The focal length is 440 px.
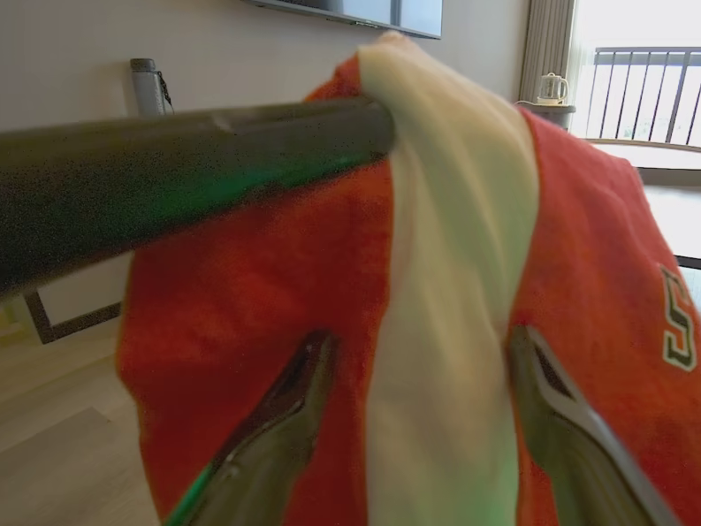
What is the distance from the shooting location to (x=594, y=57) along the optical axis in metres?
2.917

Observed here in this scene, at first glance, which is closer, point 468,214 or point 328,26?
point 468,214

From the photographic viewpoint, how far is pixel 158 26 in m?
1.322

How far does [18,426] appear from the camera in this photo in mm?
988

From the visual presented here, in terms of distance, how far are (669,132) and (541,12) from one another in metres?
1.224

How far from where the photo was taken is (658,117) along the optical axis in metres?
2.767

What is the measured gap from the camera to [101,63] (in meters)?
1.254

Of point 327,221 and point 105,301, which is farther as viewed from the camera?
point 105,301

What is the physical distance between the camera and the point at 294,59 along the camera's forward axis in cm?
170.5

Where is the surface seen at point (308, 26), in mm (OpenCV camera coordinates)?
(-156, -905, 1708)

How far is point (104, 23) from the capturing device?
1.222 m

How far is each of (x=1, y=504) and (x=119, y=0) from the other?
1.180 m

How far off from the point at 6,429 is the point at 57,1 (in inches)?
39.04

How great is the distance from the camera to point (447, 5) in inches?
89.83

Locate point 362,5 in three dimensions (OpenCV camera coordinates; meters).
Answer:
(0.053, -1.025, 1.748)

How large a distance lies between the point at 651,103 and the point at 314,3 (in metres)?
2.527

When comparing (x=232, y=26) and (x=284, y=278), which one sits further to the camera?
(x=232, y=26)
